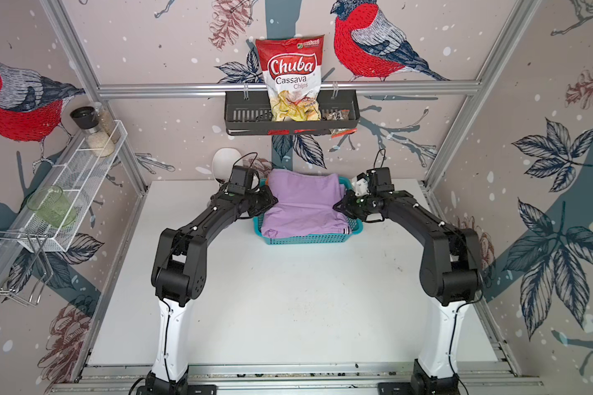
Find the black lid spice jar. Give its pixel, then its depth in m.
(87, 118), 0.798 m
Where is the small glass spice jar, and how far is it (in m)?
(107, 122), 0.870 m
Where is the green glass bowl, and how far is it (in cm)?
(54, 207), 67.8 cm
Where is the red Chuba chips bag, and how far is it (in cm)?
(291, 67), 81.3 cm
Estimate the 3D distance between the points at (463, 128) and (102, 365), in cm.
135.8
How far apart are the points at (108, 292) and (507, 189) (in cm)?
127.2
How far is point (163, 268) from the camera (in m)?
0.59
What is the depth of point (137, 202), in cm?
125.3
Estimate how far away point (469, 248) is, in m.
0.57
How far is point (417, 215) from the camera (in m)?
0.66
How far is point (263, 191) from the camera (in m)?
0.92
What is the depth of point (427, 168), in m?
1.24
